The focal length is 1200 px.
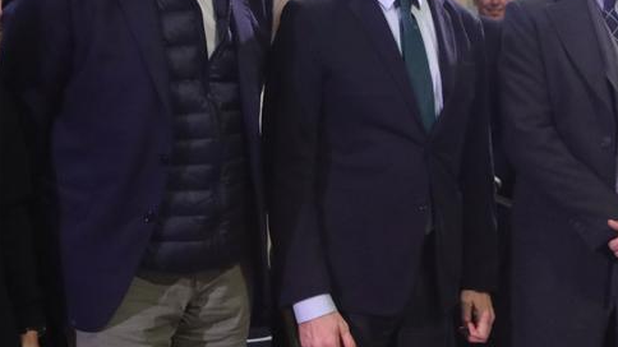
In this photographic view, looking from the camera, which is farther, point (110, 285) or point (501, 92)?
point (501, 92)

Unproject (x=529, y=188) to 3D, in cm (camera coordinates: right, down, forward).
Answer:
(47, 3, 257)

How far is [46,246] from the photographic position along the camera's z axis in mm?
2298

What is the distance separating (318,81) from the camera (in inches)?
91.5

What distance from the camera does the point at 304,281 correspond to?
90.6 inches

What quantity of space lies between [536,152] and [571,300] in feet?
1.05

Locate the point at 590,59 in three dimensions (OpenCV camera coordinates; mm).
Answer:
(585, -237, 2514)

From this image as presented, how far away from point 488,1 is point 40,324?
10.5ft

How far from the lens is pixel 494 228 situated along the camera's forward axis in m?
2.52

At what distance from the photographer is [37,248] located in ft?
7.56

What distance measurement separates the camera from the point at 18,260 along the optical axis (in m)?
2.12

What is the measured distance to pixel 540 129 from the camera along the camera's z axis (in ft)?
8.22

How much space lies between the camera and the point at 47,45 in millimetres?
2207

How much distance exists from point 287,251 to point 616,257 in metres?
0.71

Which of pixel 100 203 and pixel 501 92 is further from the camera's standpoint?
pixel 501 92

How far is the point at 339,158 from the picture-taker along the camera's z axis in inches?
92.5

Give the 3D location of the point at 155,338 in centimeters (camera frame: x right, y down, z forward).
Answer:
(-29, 31, 225)

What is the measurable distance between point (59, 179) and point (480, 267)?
884 millimetres

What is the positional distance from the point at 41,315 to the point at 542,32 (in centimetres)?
118

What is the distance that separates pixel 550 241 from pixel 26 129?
111cm
